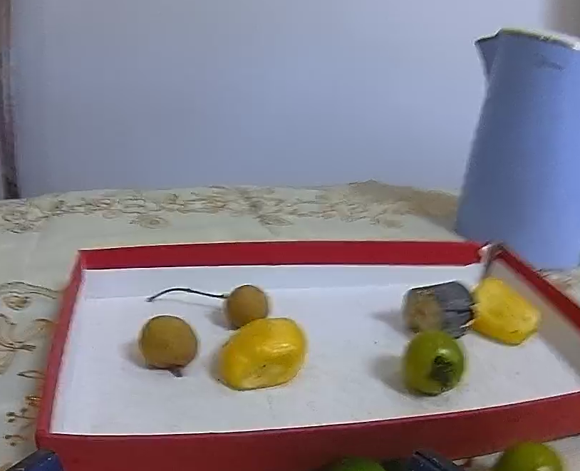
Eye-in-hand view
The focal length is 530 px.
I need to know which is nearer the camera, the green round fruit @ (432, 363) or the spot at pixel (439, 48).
The green round fruit @ (432, 363).
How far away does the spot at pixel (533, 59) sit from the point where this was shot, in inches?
18.2 in.
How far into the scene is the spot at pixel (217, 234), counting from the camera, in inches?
18.7 in.
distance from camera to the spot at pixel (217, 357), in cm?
28.5 cm.
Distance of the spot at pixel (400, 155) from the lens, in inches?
46.6 in.
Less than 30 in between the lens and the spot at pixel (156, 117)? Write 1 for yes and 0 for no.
0
